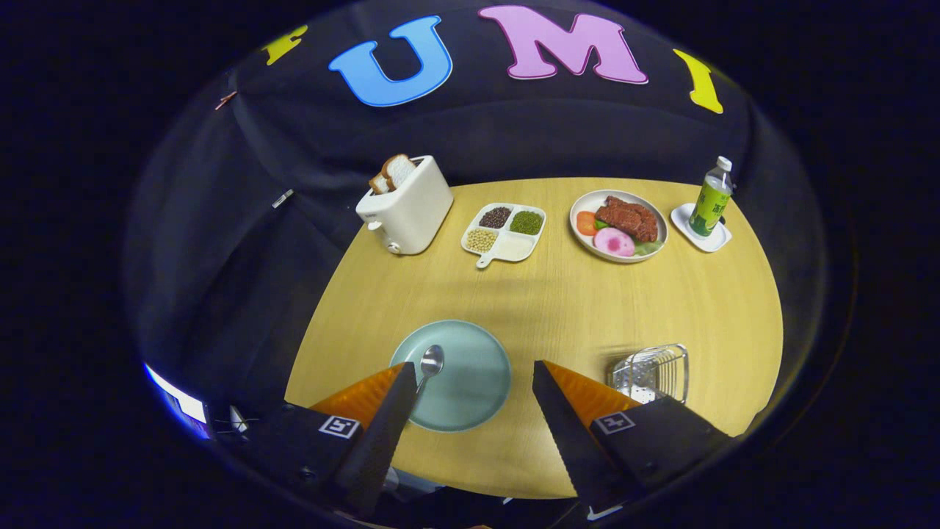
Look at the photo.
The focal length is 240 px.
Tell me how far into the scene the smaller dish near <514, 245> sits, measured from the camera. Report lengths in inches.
About 18 in.
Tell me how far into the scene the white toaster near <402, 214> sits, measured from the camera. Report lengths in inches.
About 18 in.
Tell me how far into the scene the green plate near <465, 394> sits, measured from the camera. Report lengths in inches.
About 12 in.
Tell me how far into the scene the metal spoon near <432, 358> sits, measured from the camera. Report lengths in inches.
About 14 in.
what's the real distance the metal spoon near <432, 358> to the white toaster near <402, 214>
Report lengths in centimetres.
Somewhere around 32 cm.
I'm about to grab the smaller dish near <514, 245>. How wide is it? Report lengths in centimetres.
17 cm or so.
